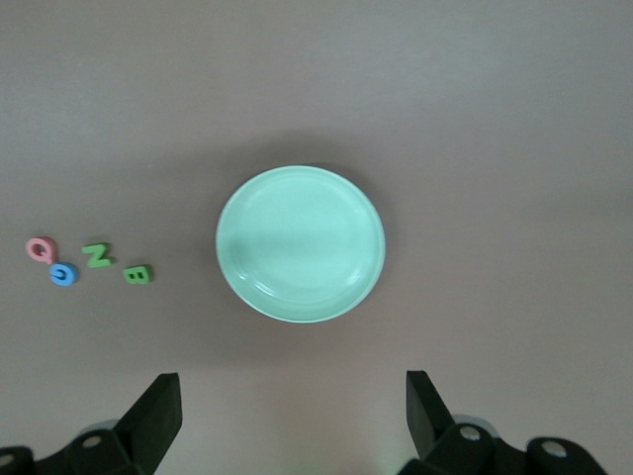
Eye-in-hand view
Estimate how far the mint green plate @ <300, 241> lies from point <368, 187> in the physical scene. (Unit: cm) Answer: 10.6 centimetres
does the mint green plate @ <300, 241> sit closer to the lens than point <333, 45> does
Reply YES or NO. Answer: NO
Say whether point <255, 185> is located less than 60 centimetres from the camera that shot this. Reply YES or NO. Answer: YES
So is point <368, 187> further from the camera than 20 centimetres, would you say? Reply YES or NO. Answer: YES
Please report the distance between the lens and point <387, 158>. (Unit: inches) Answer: 17.2 inches
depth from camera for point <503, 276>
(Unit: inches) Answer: 18.7 inches
